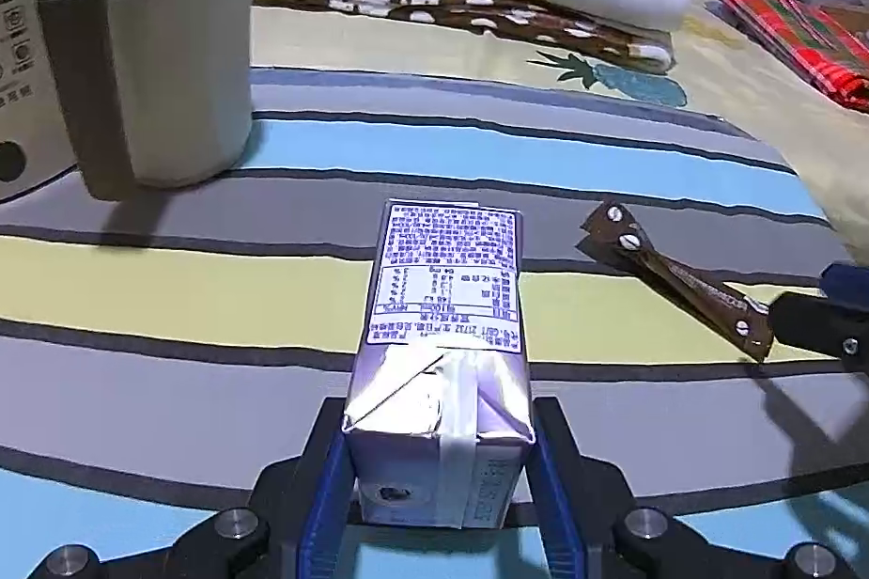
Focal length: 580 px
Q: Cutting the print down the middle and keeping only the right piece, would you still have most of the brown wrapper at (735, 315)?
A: Yes
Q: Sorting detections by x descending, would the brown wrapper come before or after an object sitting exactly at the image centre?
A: Before
